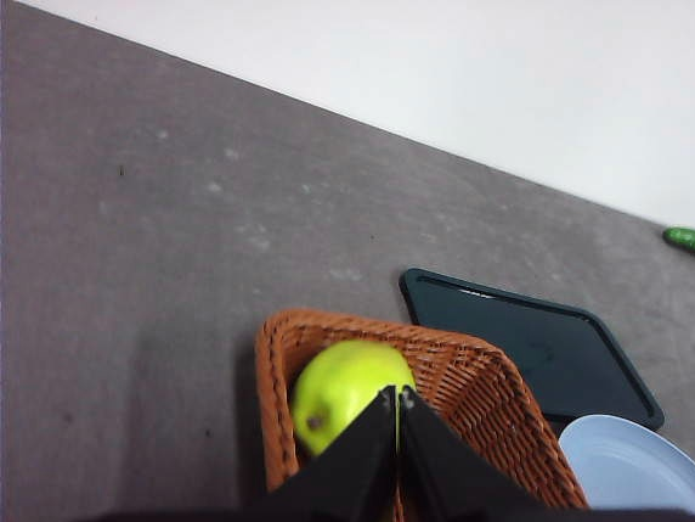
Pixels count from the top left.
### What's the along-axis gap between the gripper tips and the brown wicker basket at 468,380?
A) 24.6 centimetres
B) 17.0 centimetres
A)

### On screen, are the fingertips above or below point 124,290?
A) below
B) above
A)

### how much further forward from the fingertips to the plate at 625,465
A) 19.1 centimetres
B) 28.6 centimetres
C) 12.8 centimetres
B)

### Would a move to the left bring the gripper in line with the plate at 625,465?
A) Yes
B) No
B)

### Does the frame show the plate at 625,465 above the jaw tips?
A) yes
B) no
B)

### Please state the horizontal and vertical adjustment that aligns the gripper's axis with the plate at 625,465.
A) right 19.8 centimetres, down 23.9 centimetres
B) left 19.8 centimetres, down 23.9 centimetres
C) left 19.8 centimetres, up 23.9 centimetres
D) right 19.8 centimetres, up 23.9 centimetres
A)

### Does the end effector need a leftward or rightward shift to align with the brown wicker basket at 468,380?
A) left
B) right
B)

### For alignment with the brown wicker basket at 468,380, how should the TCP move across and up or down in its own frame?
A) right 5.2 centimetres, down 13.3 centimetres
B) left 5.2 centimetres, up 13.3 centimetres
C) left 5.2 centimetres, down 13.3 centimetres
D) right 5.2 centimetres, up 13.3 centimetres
A)

